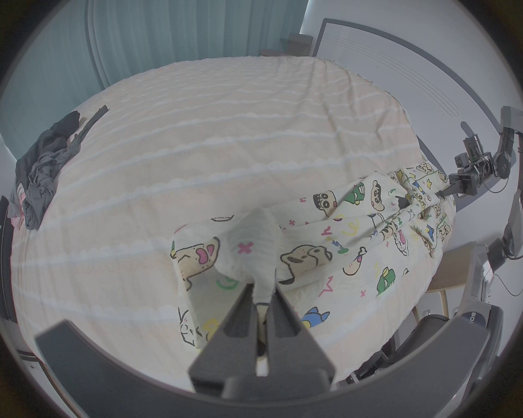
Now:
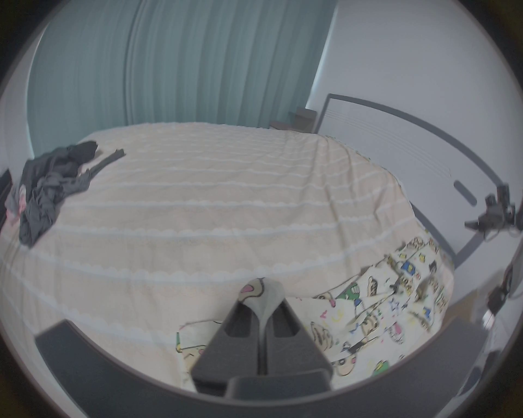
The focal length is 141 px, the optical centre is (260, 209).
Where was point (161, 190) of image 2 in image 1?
[150, 122]
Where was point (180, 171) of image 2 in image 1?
[167, 103]
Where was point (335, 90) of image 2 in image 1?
[331, 15]
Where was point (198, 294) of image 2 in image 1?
[195, 194]
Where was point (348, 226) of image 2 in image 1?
[348, 137]
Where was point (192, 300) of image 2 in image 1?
[190, 201]
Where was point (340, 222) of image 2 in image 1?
[339, 133]
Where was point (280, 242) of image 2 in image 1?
[275, 144]
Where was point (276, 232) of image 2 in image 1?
[271, 137]
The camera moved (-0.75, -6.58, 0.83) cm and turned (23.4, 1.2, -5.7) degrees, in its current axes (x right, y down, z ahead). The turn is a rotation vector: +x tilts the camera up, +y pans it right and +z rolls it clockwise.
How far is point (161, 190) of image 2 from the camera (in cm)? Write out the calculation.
Same point in image 1: (150, 122)
Lens distortion: too large to triangulate
Estimated depth ≈ 28.5 cm
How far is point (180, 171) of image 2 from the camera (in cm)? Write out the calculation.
Same point in image 1: (167, 103)
Lens distortion: too large to triangulate
Estimated depth ≈ 35.8 cm
